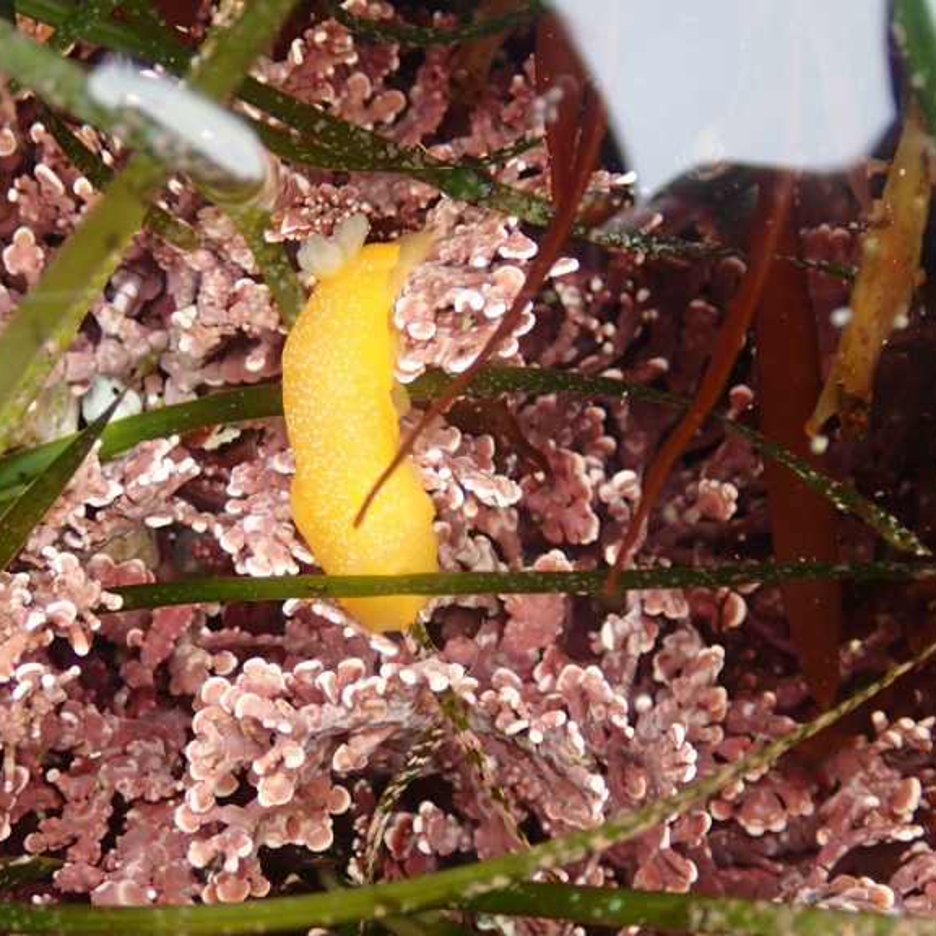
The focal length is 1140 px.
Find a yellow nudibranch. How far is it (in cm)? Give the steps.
Pixel: (355, 418)
Edge pixels: (342, 221), (371, 628)
Span in pixels = sqrt((371 - 342)^2 + (628 - 221)^2) = 408 px
Real span: about 3.5 cm
Depth = focal length * real span / span in pixels = 1140 * 3.5 / 408 = 9.8 cm
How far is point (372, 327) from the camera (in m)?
0.099
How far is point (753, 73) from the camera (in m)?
0.103
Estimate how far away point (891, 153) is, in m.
0.104
